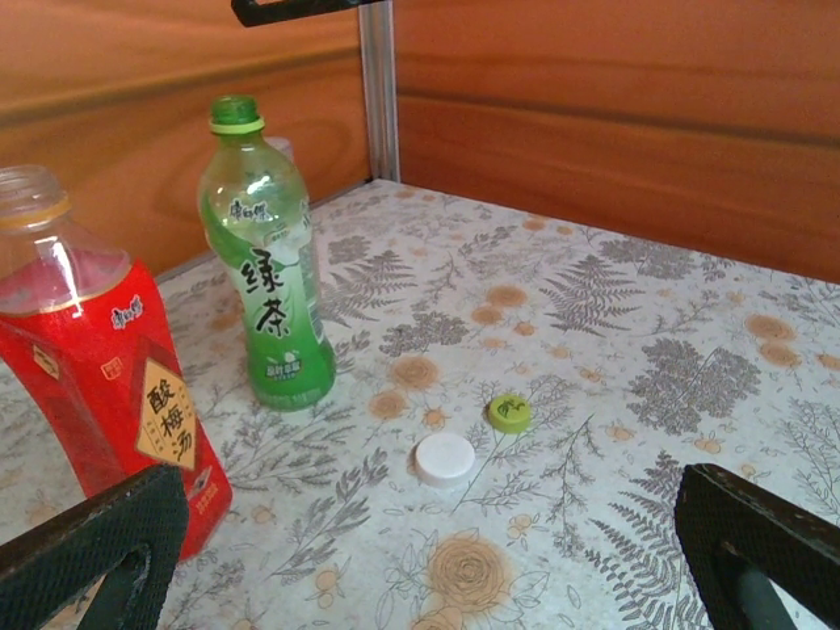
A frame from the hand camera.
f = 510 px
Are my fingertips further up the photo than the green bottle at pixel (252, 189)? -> Nope
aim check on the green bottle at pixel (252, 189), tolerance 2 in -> Nope
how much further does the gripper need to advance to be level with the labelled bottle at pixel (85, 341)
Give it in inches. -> 4.1
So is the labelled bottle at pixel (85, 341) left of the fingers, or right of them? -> left
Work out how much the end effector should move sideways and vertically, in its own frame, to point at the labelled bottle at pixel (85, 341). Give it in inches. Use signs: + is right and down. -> -5.4, +1.1
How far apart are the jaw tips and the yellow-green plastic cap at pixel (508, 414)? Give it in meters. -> 0.283
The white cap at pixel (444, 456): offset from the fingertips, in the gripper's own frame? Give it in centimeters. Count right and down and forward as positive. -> +1.2, +16.2, +19.0
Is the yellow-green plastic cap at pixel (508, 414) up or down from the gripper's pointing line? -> down
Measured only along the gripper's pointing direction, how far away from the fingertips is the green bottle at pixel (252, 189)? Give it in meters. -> 0.225
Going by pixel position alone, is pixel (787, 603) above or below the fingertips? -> Below
